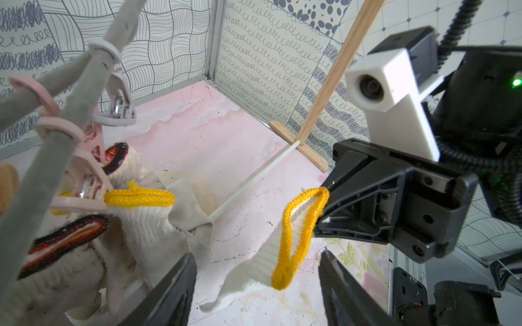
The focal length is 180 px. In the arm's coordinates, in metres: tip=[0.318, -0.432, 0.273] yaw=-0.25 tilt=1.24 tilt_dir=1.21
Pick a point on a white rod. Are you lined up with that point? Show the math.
White rod: pixel (225, 206)
Going straight down, the gripper lands at: (208, 314)
Offset right in the image ≈ 0.004 m
Offset up in the image ≈ 0.157 m
Image right, in the arm's axes = (cos(yaw), sin(yaw)) = (cos(-0.25), sin(-0.25)) = (0.969, -0.247)
Image up, in the arm's axes = (-sin(yaw), cos(yaw)) = (0.247, 0.969)
Move = offset right × image right + offset up × image up = 0.004 × (0.969, -0.247) + 0.157 × (0.247, 0.969) = (0.043, 0.151) m
Goal = tip + move = (0.318, -0.432) + (0.043, 0.151) = (0.361, -0.281) m
Length of the move = √(0.043² + 0.151²) = 0.157 m
Lined up (within 0.02 m)? 0.157 ≥ 0.02, so no
